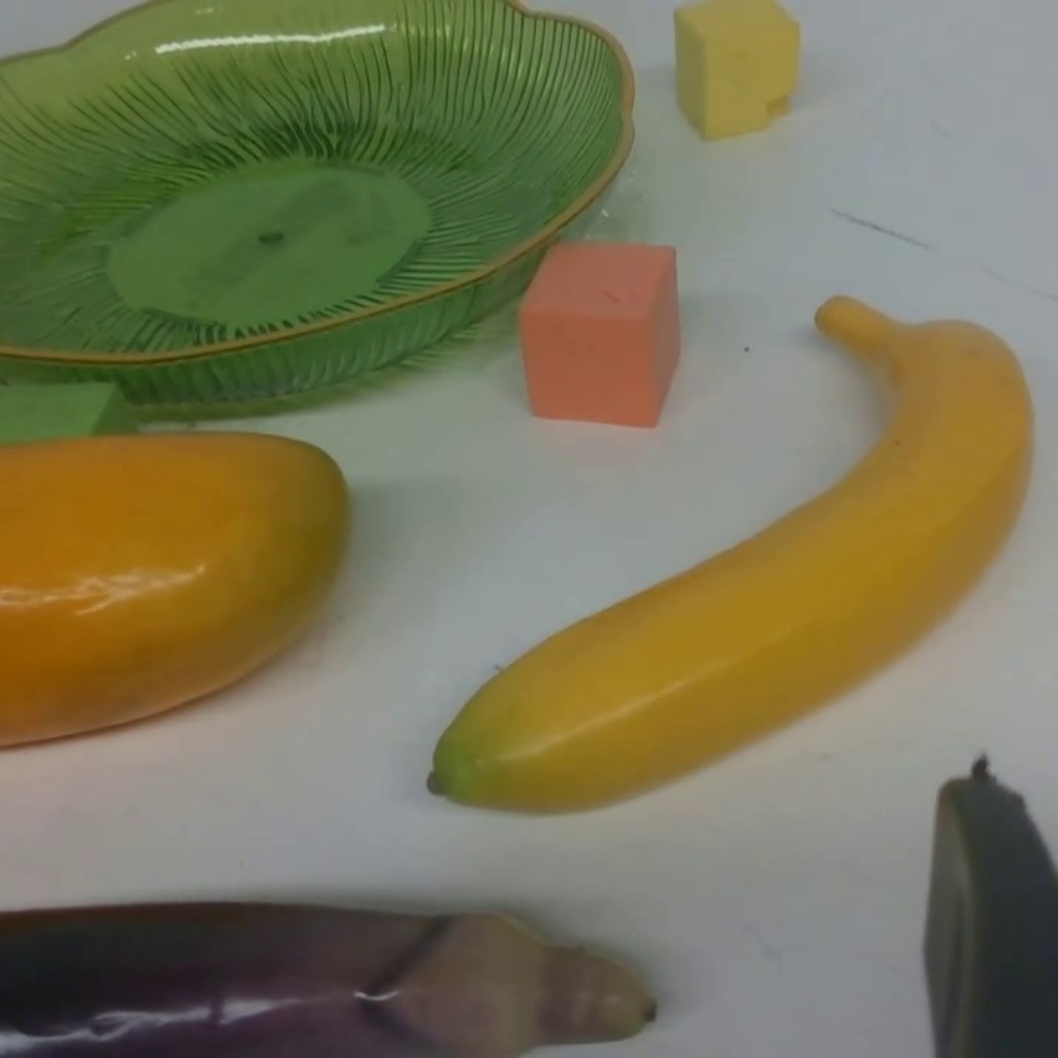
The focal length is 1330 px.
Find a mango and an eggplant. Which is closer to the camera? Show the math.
Mango: pixel (44, 585), depth ≈ 25.8 cm
Eggplant: pixel (124, 979), depth ≈ 21.0 cm
Depths: 21.0 < 25.8
Answer: eggplant
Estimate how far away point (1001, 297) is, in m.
0.387
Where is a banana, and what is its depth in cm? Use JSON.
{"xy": [736, 644], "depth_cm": 25.8}
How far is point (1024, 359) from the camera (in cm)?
36.5
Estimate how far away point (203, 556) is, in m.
0.266
